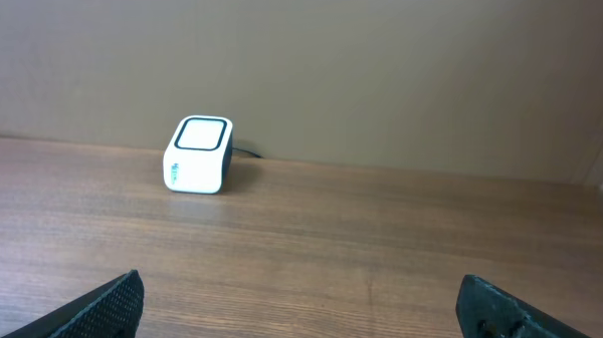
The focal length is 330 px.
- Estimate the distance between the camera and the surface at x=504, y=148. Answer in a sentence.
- The camera sees the surface at x=504, y=148 at a depth of 61cm.
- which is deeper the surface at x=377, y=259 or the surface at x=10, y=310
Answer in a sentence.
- Ranking the surface at x=377, y=259 and the surface at x=10, y=310 by depth, the farther comes out as the surface at x=377, y=259.
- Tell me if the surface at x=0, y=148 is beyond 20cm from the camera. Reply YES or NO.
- YES
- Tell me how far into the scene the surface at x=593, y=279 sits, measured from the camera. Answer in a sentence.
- Relative to the camera, the surface at x=593, y=279 sits at a depth of 39cm.
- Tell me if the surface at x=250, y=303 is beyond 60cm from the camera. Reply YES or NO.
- NO
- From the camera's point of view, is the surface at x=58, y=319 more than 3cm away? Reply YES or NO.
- YES
